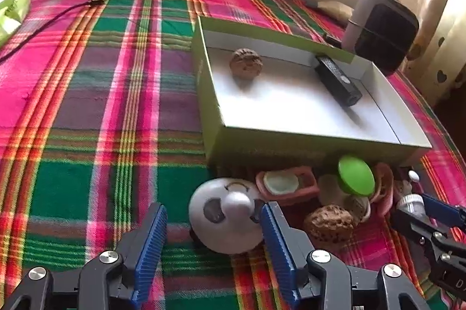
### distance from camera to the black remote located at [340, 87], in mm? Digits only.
233

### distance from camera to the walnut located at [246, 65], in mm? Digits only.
207

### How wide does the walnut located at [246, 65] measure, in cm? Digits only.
3

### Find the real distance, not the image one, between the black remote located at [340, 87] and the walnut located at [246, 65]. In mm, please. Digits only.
109

